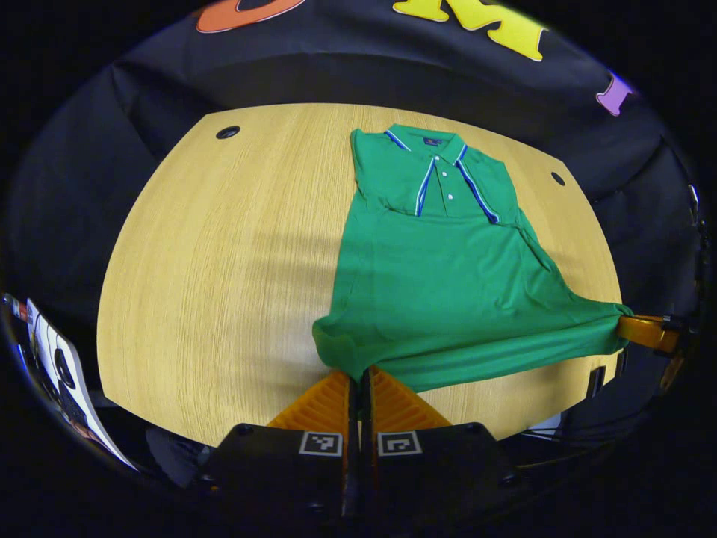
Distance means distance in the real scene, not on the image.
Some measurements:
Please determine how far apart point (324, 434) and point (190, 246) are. 33.9 cm
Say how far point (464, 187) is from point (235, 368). 46.7 cm
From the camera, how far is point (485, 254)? 32.3 cm
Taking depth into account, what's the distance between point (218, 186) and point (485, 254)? 44.9 cm
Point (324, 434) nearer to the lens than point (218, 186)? Yes
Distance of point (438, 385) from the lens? 22.1 cm
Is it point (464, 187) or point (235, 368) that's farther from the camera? Point (464, 187)
